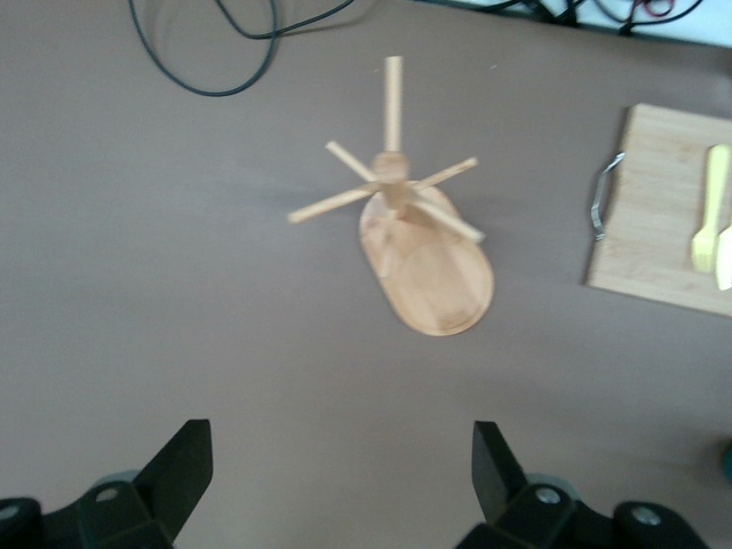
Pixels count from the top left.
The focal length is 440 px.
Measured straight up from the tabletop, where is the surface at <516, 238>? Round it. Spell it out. zero centimetres
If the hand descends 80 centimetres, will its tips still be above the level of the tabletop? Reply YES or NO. NO
